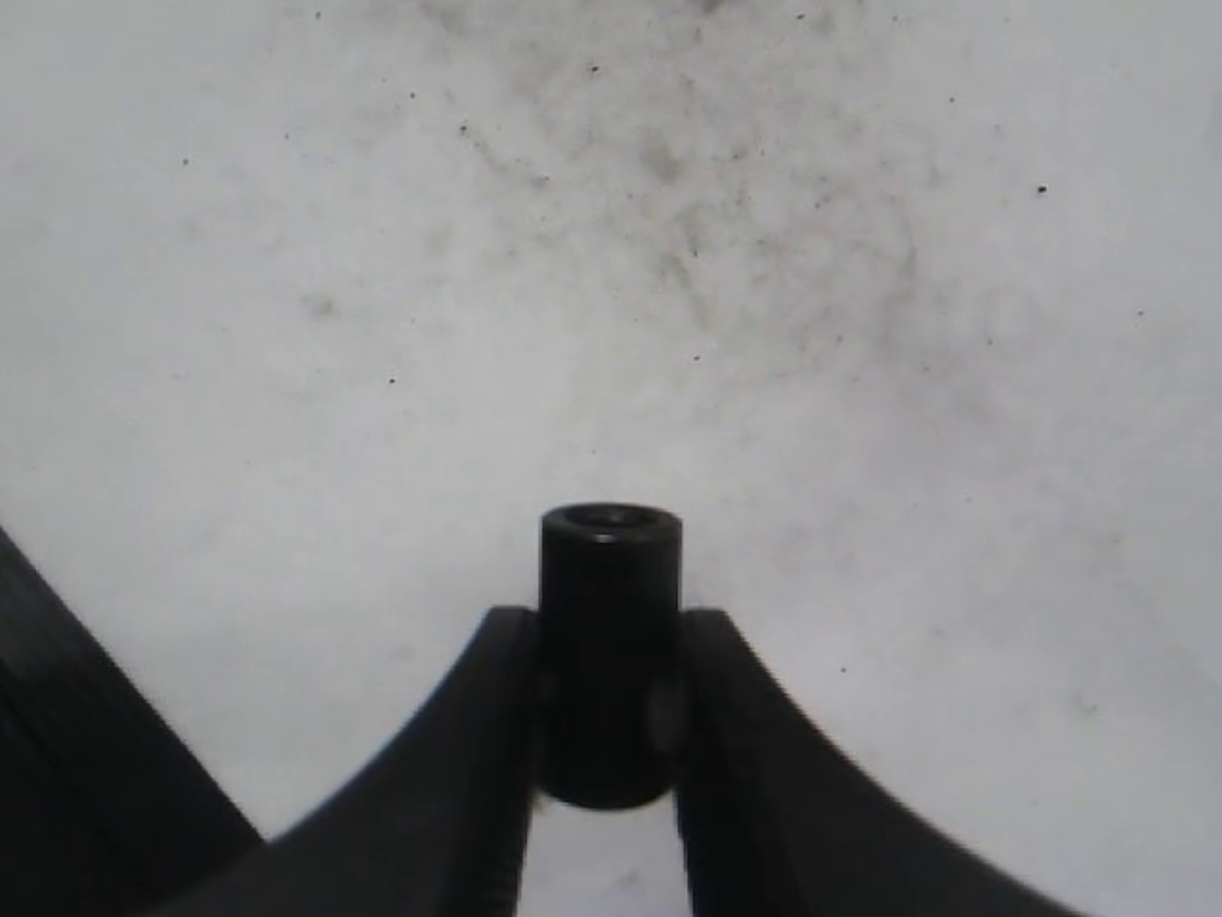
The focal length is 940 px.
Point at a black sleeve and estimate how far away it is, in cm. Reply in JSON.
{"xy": [608, 575], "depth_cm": 10.6}
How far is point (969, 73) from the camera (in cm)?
37.4
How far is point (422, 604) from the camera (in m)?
0.320
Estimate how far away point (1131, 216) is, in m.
0.381
